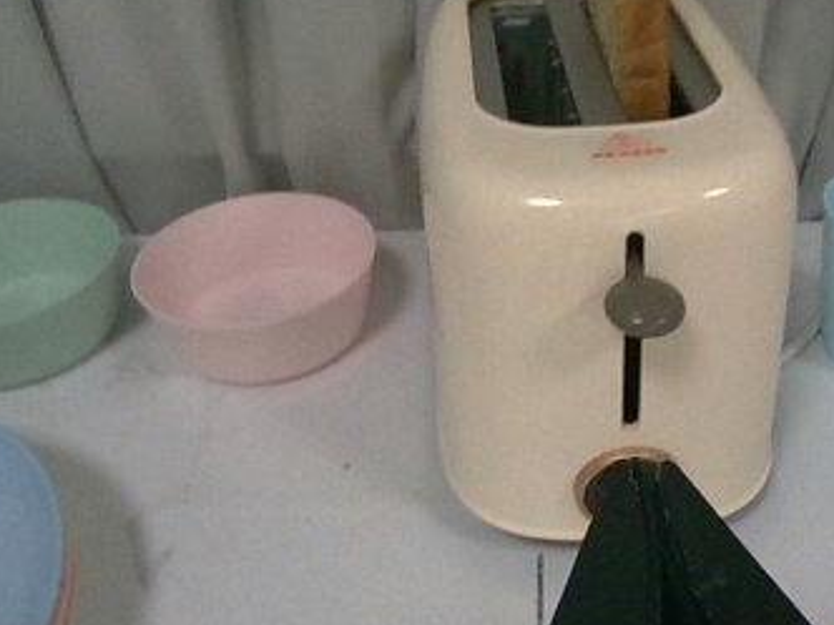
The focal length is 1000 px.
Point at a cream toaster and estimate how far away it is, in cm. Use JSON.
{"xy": [609, 257], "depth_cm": 30.9}
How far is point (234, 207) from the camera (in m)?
0.534
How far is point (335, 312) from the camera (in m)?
0.467
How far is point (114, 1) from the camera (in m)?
0.489
